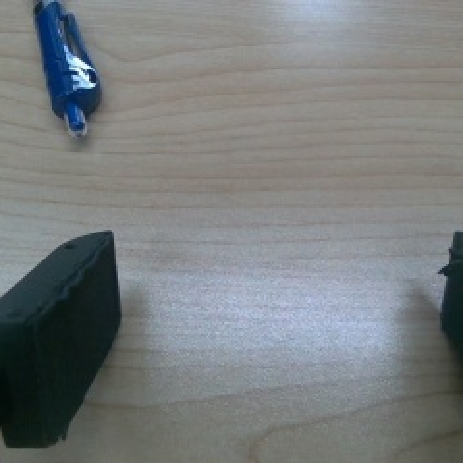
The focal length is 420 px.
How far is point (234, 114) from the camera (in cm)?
13.6
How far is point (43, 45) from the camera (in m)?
0.141
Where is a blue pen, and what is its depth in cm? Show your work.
Location: (72, 80)
Opposite edges: (44, 71), (91, 62)
Apparent span = sqrt((91 - 44)**2 + (71 - 62)**2) = 48 px
Real span ~ 1.5 cm
Distance from the camera = focal length * real span / apparent span = 420 * 1.5 / 48 = 13.1 cm
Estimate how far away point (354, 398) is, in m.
0.095
